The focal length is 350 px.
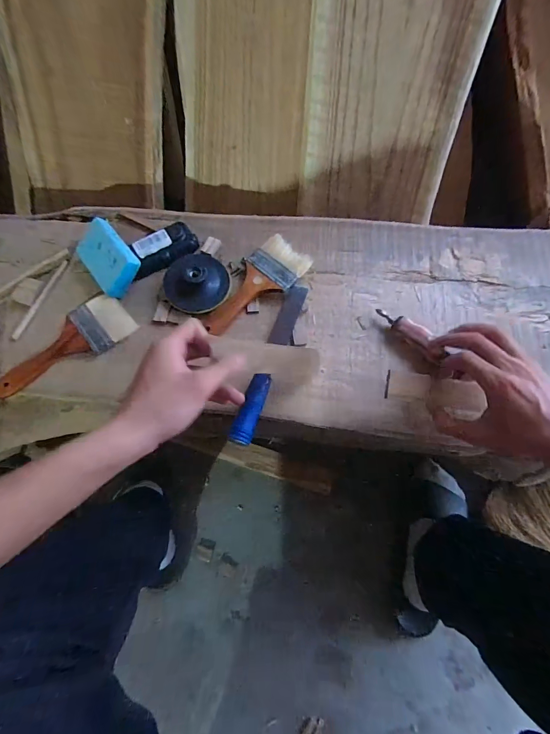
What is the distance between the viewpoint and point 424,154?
0.519m

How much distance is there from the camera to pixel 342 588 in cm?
61.5

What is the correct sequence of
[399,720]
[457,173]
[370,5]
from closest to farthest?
[370,5]
[399,720]
[457,173]

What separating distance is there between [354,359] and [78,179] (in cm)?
59.6

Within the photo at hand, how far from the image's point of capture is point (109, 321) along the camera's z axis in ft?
1.511

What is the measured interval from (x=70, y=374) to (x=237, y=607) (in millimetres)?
474

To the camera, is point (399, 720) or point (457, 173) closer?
point (399, 720)

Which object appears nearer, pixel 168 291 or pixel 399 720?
pixel 168 291

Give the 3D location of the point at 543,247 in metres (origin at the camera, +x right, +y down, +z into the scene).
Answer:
(0.387, -0.172, 0.507)

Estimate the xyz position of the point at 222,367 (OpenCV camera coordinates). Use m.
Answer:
(-0.049, 0.000, 0.330)

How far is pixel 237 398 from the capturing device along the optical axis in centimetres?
36.2

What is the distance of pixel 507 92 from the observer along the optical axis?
0.513m

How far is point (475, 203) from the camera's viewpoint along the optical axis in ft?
2.005

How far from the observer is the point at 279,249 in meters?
0.488

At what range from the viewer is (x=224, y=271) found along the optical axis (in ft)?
1.579

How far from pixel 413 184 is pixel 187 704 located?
2.854 feet

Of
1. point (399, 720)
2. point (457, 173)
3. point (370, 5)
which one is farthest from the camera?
point (457, 173)

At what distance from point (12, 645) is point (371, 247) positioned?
0.562 metres

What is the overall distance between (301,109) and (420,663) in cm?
88.2

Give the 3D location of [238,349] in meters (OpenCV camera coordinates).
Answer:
(-0.036, -0.017, 0.347)

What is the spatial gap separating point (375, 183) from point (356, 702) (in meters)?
0.802

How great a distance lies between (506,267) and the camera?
0.494 metres
